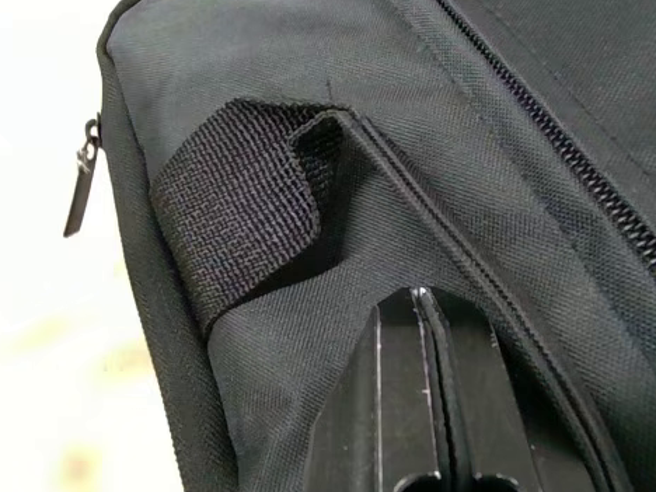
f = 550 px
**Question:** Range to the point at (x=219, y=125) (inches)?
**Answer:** Estimated at 4.8 inches.

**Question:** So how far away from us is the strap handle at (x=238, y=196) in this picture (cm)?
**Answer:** The strap handle at (x=238, y=196) sits about 11.7 centimeters away.

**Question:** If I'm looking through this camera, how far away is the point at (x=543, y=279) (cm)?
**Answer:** Looks like 8.3 centimeters.

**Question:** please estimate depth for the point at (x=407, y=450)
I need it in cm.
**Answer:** The depth is 5.9 centimeters.

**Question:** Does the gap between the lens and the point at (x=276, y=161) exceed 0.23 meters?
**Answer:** no

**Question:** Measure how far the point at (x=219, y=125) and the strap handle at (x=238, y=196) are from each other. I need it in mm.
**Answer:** Somewhere around 18 millimeters.

